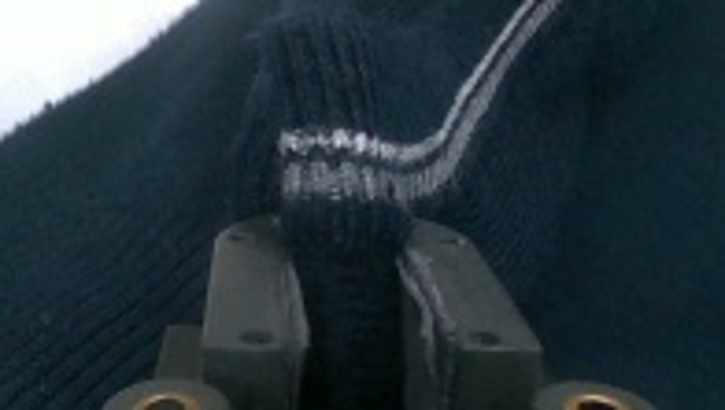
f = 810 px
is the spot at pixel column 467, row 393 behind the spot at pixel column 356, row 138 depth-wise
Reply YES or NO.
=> NO
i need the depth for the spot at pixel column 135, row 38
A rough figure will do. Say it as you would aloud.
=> twenty-six centimetres
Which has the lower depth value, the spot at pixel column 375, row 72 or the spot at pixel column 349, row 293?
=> the spot at pixel column 349, row 293
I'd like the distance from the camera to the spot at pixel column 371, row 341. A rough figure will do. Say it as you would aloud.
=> ten centimetres
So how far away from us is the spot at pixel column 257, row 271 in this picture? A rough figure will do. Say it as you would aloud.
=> nine centimetres
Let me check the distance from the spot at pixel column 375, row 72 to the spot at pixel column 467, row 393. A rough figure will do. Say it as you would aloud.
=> six centimetres
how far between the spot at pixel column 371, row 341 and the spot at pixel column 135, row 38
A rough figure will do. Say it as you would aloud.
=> nineteen centimetres
